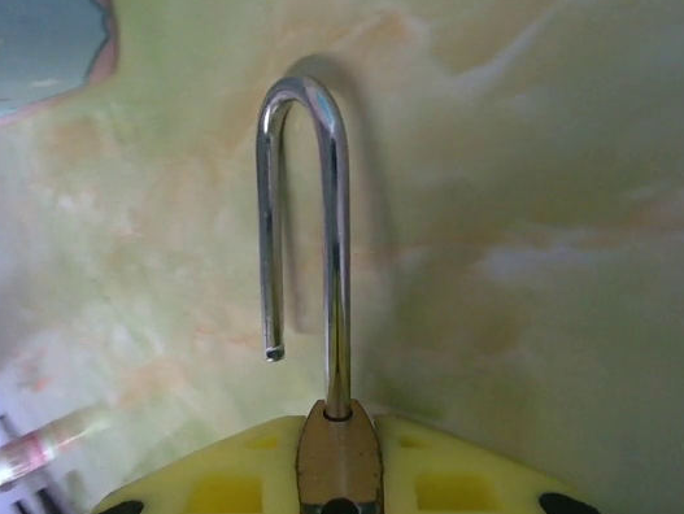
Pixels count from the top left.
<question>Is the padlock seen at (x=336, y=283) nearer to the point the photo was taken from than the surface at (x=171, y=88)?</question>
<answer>Yes.</answer>
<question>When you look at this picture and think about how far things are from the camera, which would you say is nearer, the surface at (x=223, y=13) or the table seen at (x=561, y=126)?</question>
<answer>table seen at (x=561, y=126)</answer>
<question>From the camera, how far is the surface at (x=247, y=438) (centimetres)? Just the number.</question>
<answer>8.2</answer>
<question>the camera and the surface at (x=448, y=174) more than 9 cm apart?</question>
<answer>No.</answer>
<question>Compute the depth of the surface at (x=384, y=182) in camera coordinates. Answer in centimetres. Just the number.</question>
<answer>7.5</answer>
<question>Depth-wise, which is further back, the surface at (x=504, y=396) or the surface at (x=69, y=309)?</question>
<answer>surface at (x=69, y=309)</answer>
